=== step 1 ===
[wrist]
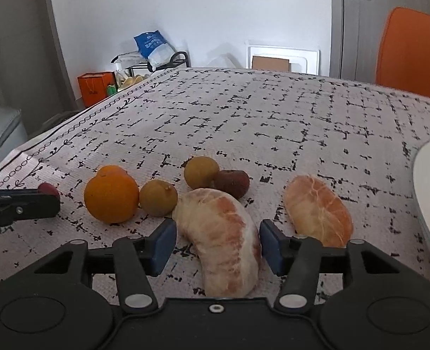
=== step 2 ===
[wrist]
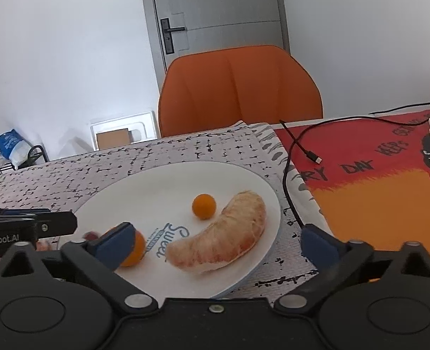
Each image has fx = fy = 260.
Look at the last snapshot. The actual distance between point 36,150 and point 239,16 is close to 68.4 inches.
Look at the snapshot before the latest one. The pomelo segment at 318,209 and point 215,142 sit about 5.0 inches from each other.
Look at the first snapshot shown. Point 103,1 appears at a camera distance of 68.8 inches.
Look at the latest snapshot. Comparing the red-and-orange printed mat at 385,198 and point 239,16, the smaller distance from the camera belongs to the red-and-orange printed mat at 385,198.
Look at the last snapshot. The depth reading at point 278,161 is 13.7 inches.
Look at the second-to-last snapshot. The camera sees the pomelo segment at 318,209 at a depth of 6.2 inches.
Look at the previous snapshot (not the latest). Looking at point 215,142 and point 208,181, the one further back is point 215,142.
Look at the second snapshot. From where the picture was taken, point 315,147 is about 15.6 inches away.
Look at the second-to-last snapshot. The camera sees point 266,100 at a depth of 13.0 inches.
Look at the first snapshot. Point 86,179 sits 9.0 inches from the camera.
